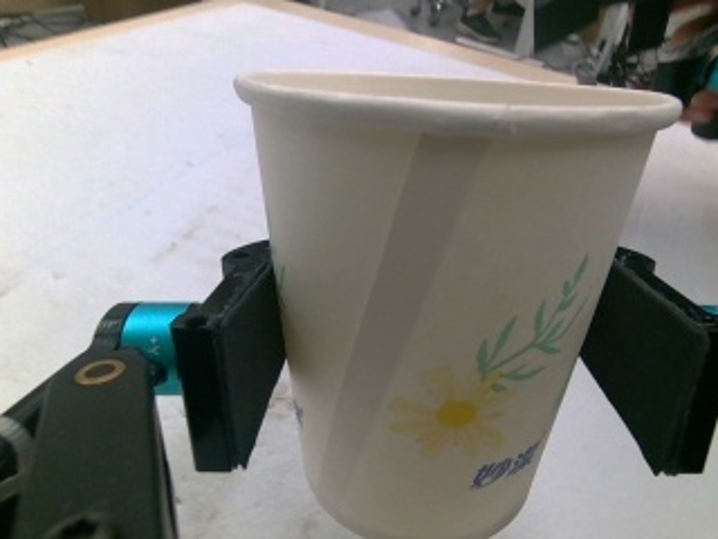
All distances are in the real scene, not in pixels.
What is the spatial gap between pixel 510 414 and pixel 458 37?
2900mm

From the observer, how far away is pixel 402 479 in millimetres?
83

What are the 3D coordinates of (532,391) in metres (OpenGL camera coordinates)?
(0.028, -0.020, -0.078)

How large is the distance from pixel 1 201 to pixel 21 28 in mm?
2514

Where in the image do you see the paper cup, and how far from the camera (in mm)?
[452, 293], 65 mm

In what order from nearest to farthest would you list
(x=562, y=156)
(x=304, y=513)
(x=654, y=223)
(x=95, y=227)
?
(x=562, y=156), (x=304, y=513), (x=95, y=227), (x=654, y=223)

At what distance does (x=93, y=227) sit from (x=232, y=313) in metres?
0.194

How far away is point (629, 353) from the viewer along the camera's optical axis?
0.263ft

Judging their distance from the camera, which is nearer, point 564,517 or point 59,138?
point 564,517

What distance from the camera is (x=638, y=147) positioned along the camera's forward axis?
6.2cm

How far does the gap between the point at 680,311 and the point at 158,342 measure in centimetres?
8.2

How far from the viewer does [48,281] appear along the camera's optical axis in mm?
207

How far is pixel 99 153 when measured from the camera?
0.284m

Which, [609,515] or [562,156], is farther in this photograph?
[609,515]

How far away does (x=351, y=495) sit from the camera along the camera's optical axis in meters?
0.089

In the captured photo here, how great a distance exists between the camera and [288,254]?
0.258 ft

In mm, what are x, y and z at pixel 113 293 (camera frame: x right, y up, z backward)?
(-100, -10, -205)

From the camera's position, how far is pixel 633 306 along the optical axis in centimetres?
7.9
